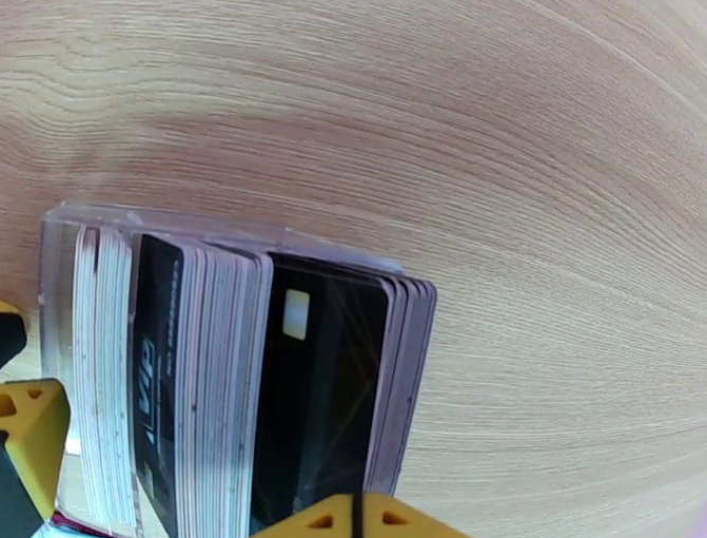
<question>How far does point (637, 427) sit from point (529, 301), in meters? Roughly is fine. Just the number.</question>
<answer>0.14</answer>
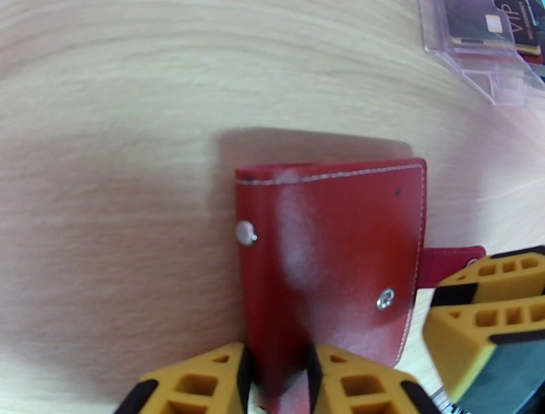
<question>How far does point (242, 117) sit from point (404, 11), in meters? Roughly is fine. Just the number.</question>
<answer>0.10</answer>
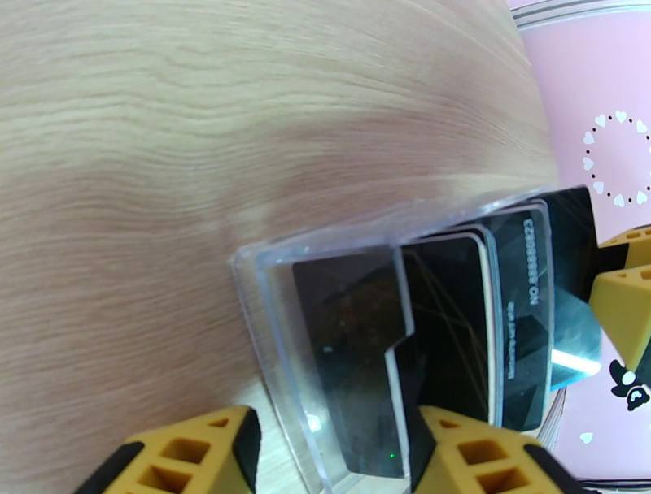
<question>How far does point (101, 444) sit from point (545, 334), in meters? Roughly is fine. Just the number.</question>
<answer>0.14</answer>
